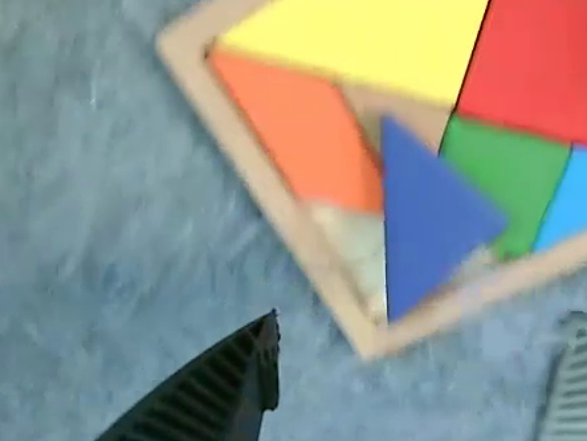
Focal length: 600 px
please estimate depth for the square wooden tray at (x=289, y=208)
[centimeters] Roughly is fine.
18
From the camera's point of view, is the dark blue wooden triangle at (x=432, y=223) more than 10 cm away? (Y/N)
Y
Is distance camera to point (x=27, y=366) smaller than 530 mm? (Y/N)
Y
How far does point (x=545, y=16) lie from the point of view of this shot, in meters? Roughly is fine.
0.15
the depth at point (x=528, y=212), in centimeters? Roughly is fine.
17
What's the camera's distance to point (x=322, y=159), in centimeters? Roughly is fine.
17
